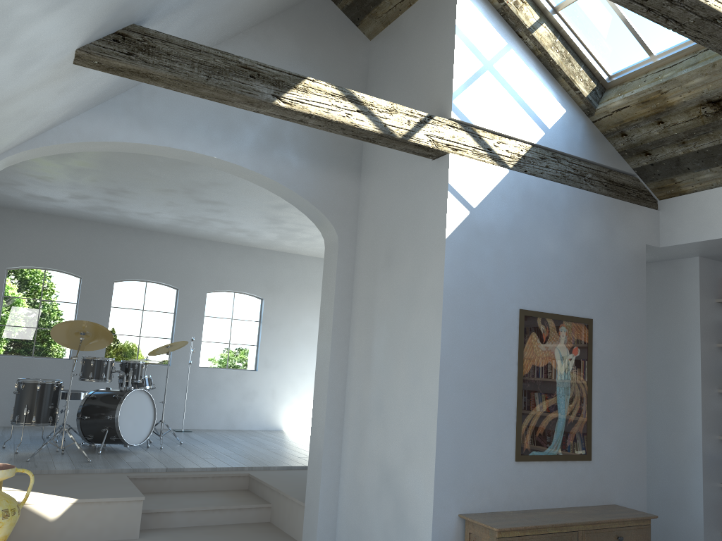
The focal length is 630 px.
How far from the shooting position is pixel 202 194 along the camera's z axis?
7.21m

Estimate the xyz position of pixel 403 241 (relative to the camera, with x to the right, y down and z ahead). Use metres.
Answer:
(0.32, -0.22, 4.64)

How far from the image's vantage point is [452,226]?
4218 mm

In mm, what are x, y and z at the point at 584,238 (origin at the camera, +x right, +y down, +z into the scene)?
(1725, -248, 4832)

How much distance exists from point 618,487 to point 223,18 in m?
4.46

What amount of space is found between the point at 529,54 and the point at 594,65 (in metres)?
0.56

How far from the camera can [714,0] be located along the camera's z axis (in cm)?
250

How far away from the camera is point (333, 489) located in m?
4.97

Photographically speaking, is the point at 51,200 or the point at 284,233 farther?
the point at 284,233

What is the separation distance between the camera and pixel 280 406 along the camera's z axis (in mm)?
10250

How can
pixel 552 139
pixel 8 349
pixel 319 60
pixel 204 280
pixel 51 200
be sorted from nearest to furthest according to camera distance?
pixel 552 139, pixel 319 60, pixel 51 200, pixel 8 349, pixel 204 280

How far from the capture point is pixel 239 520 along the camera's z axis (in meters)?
5.57

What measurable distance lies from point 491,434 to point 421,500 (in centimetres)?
63

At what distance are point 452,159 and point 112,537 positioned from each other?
3834mm

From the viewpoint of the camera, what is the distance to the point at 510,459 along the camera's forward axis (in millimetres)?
4250

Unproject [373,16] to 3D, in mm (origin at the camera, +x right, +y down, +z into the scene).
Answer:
(105, -2168, 5333)

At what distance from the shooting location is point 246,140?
4919 mm

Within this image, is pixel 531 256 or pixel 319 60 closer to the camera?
pixel 531 256

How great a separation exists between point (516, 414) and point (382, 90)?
283cm

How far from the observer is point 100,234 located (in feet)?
30.1

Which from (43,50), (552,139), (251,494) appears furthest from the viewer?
(251,494)

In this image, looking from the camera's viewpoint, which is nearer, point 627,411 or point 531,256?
point 531,256

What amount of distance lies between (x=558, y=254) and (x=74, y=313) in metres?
7.11
